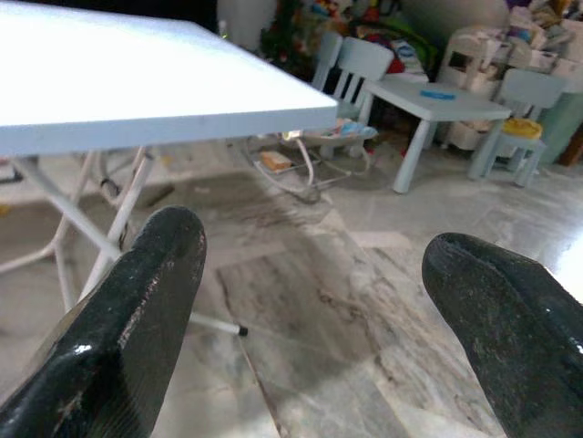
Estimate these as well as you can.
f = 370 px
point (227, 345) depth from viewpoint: 102.9 cm
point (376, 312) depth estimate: 122.2 cm
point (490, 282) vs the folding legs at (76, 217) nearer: Point (490, 282)
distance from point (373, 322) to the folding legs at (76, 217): 89.0 cm
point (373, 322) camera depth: 118.3 cm
